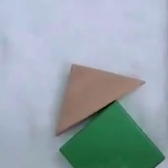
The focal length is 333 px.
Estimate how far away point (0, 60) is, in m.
0.159
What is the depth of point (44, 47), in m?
0.157
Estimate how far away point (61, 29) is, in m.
0.156
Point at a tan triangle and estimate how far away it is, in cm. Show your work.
Position in the image: (92, 92)
Opposite edges: (74, 64), (100, 109)
Size in the image = sqrt((100 - 74)^2 + (109 - 64)^2) = 52 px
Actual size ≈ 2.3 cm
Distance from the camera = focal length * actual size / size in the image = 333 * 2.3 / 52 = 14.7 cm
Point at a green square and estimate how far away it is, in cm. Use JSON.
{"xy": [114, 149], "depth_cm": 14.9}
